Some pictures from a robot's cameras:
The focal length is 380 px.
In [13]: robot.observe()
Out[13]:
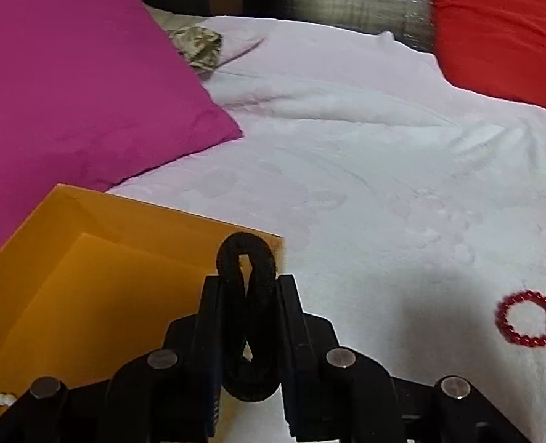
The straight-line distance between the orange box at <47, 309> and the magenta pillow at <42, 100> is twenty centimetres.
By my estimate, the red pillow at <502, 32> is sixty-six centimetres from the camera.
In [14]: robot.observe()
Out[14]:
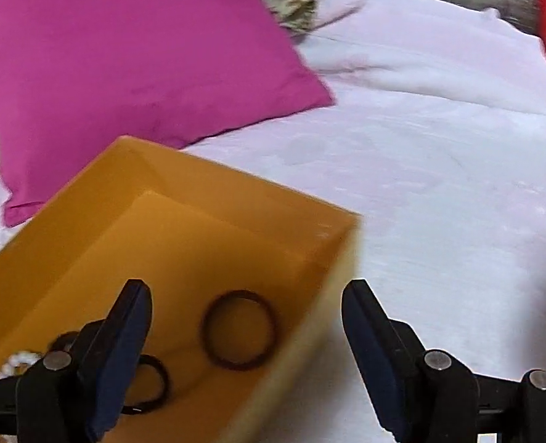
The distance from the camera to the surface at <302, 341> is seventeen centimetres.
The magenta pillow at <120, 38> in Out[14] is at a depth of thirty-one centimetres.
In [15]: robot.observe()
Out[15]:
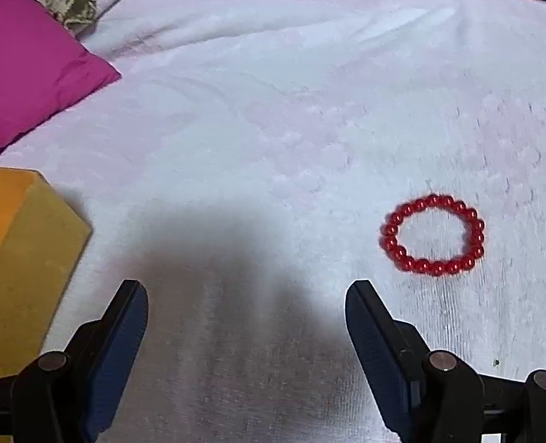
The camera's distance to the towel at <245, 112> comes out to thirty-one centimetres.
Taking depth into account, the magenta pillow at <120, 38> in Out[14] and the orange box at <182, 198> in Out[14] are eighteen centimetres apart.
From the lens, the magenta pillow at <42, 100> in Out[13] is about thirty-one centimetres away.
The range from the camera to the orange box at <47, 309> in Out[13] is twenty-six centimetres.
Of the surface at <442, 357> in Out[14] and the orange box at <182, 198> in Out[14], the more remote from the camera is the orange box at <182, 198> in Out[14].
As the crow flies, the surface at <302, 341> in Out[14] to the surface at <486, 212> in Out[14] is twenty-one centimetres.
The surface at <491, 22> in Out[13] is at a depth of sixty-seven centimetres.
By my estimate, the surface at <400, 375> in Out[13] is twenty-four centimetres from the camera.
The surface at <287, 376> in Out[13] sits eight centimetres from the camera.
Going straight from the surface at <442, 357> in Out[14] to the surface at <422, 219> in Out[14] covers twenty-two centimetres.
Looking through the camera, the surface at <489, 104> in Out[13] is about fifty-seven centimetres away.
